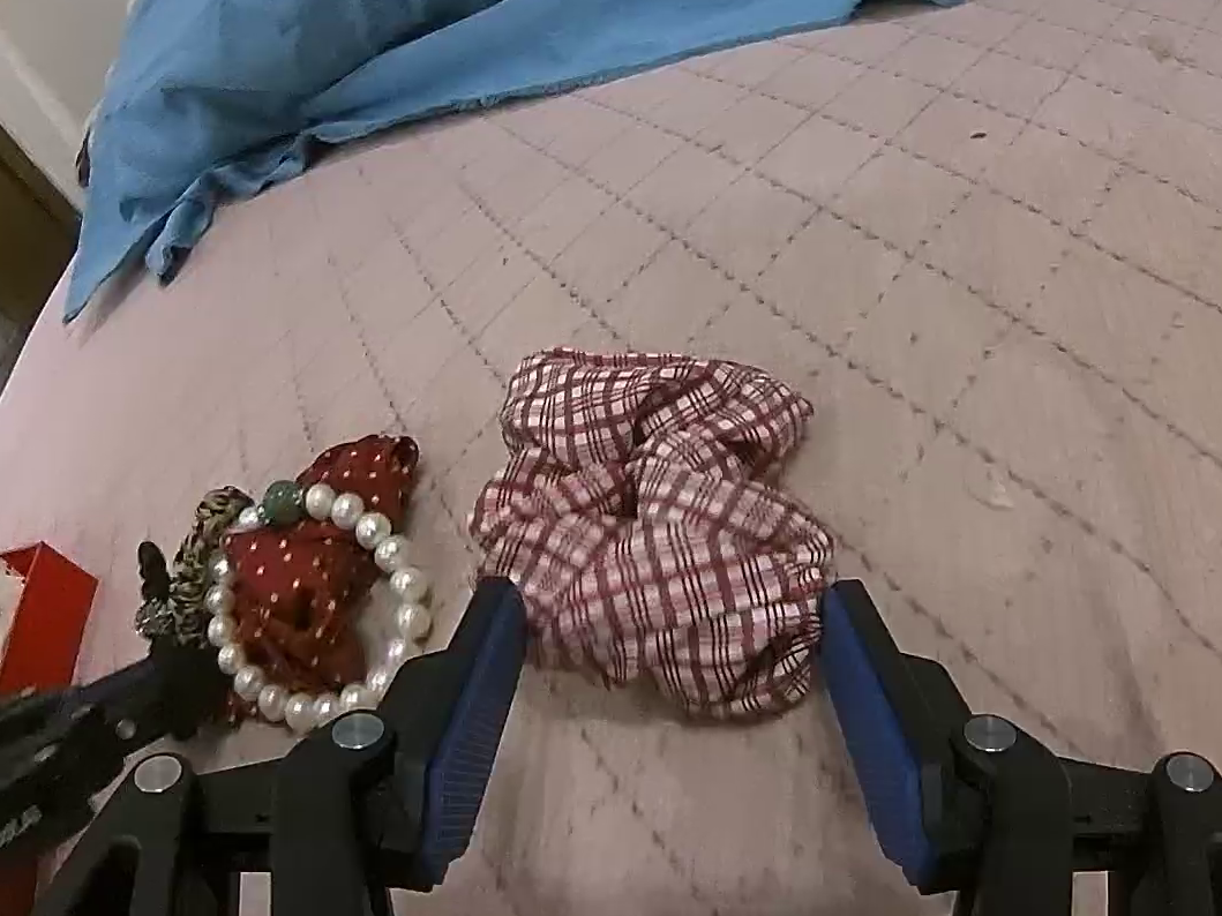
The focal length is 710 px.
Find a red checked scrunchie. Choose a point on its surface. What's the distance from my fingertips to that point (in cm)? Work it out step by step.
Where the fingertips would meet: pixel (675, 601), depth ~ 12.9 cm
Red checked scrunchie: pixel (659, 537), depth ~ 12.4 cm
Ahead = object depth - fingertip depth = 12.4 - 12.9 = -0.5 cm
Right of the fingertips ~ -0.3 cm
Down from the fingertips ~ -1.3 cm
Distance = sqrt(ahead**2 + right**2 + down**2) = sqrt((-0.5)**2 + (-0.3)**2 + (-1.3)**2) = 1.4 cm
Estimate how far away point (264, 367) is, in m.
0.28
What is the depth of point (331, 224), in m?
0.33
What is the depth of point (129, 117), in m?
0.43
